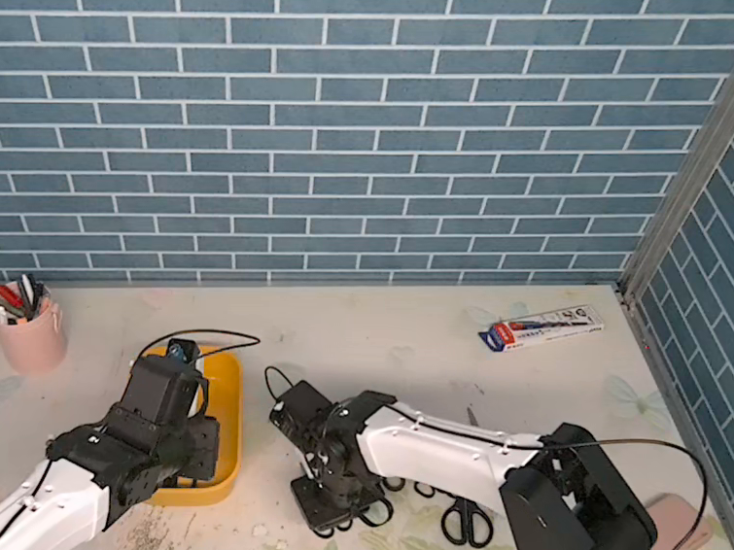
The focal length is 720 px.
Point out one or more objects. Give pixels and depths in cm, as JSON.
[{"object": "blue white toothpaste box", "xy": [551, 325], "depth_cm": 116.7}]
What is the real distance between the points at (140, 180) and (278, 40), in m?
0.308
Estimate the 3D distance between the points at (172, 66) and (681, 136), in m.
0.750
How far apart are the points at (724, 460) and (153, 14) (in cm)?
100.9
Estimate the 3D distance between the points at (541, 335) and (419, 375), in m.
0.217
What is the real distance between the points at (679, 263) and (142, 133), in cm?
87.6
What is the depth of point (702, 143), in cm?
104.4
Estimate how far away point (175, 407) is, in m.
0.670
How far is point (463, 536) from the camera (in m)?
0.938
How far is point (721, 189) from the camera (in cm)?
104.4
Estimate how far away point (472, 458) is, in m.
0.596
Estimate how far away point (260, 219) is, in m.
1.162
